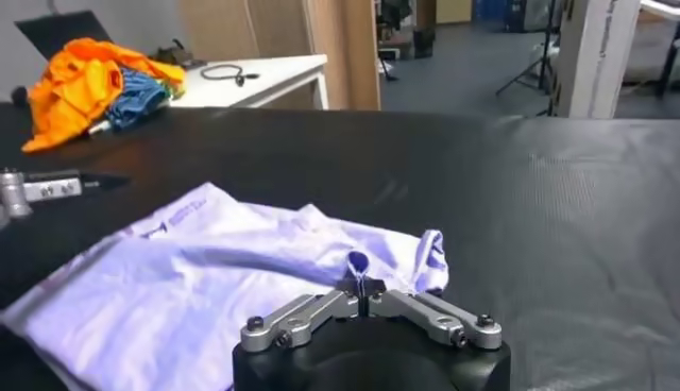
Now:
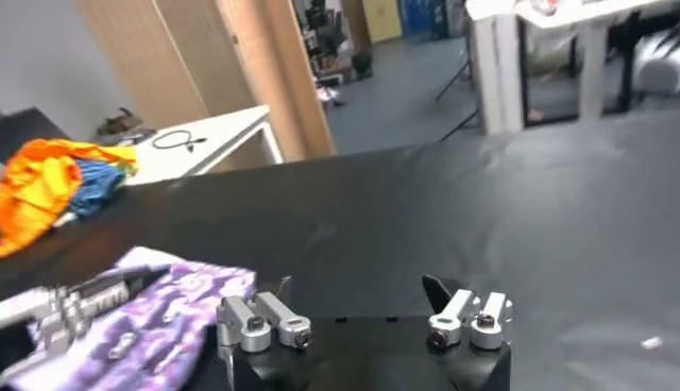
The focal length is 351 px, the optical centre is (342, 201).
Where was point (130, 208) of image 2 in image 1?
[168, 128]
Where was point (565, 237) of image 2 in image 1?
out of view
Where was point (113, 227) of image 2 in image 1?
[147, 144]
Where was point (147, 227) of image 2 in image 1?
[183, 150]
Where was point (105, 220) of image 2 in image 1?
[140, 135]
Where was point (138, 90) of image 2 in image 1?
[195, 22]
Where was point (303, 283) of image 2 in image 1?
hidden
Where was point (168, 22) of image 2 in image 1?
out of view
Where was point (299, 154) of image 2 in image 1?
hidden
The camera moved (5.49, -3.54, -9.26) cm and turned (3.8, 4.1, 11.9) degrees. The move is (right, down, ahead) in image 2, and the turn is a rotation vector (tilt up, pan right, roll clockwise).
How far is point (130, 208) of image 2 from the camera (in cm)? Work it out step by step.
Match in image 1: (168, 128)
Lens distortion: small
With the camera's turn undone = (168, 128) rotated by (-3.8, -4.1, -11.9) degrees = (128, 190)
Shift in y = 190 - 208 = -18 px
Pixels from centre = 190 - 201 = -11 px
Depth = (focal length * move down - pixels from centre * move ahead) / shift = (351 * (-3.54) - (-11) * (-9.26)) / (-18) = (-1242.54 - 101.86) / (-18) = -1344.4 / (-18) = 74.7 cm
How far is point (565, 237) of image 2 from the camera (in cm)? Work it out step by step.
Match in image 1: out of view, so can't triangulate
Estimated depth: about 36.8 cm
